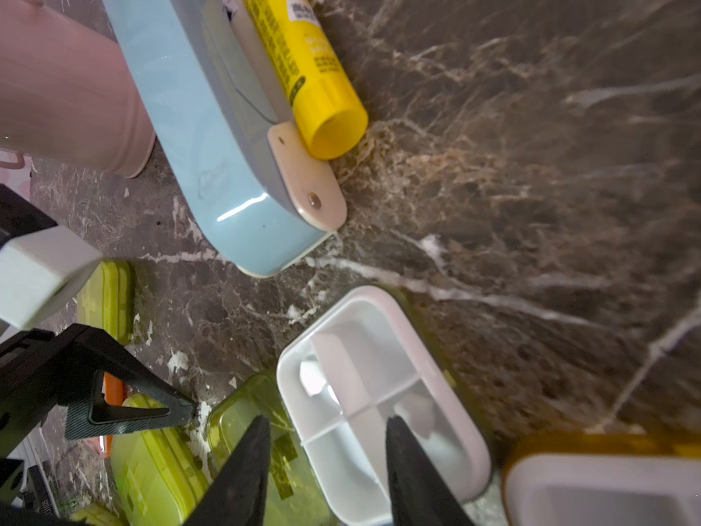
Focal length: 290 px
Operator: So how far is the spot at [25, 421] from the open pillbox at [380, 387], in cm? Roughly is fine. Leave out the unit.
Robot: 18
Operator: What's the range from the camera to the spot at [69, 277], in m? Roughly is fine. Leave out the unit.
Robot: 0.11
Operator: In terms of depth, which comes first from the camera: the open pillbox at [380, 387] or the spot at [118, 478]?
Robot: open pillbox at [380, 387]
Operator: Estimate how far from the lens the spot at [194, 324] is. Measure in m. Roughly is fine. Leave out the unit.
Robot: 0.19
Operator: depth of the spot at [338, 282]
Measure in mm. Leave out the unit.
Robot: 129
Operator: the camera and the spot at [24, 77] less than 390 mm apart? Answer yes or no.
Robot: yes
